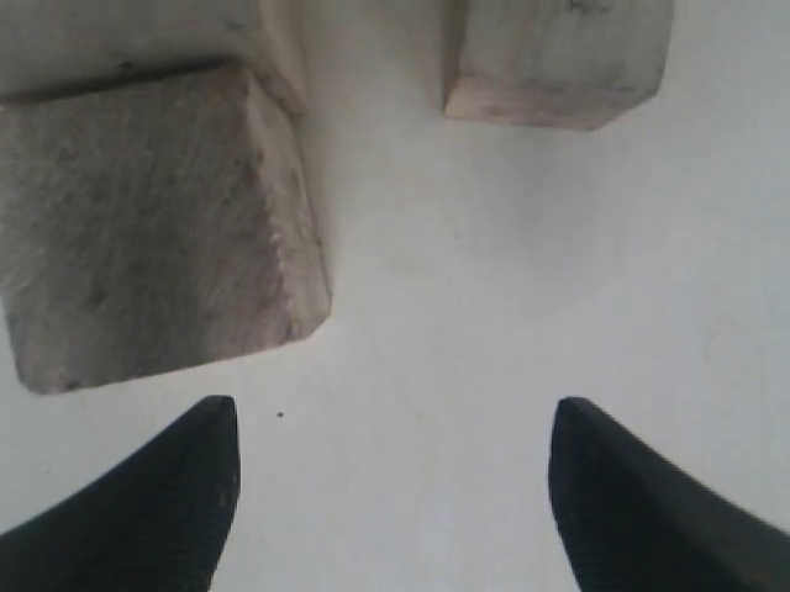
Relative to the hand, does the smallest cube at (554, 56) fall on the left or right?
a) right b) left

a

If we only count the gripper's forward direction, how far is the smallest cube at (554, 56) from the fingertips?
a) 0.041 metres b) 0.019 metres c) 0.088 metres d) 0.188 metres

b

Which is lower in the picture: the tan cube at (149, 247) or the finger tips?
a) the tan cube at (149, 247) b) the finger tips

b

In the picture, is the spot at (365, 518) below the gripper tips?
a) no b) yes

b

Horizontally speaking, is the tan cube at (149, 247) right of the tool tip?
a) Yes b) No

b

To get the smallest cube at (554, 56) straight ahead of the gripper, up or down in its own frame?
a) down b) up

b

